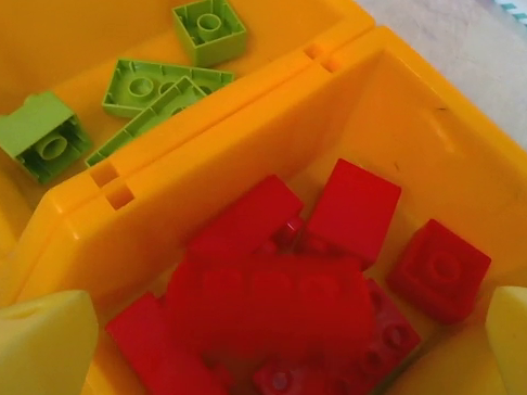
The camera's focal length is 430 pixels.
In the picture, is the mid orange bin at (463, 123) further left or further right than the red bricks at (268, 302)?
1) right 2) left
1

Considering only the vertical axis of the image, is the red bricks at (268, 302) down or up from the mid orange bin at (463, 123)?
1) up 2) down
2

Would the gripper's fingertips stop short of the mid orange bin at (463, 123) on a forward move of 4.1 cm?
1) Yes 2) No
1

